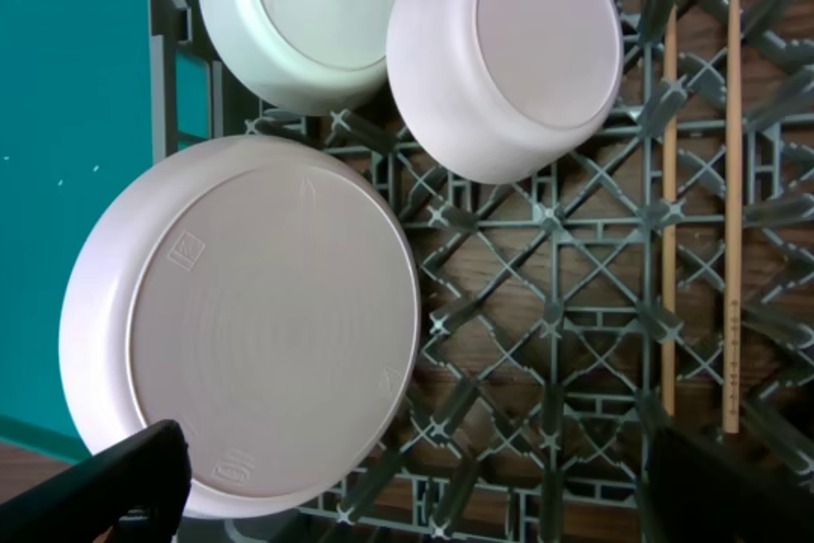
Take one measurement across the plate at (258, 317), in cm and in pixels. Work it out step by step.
Actual size ≈ 17.2 cm
Opposite edges: (93, 227), (390, 420)
Apparent size = √((390 − 93)² + (420 − 227)²) = 354 px
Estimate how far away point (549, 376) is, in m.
0.307
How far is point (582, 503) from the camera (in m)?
0.310
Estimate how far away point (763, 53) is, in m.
0.273
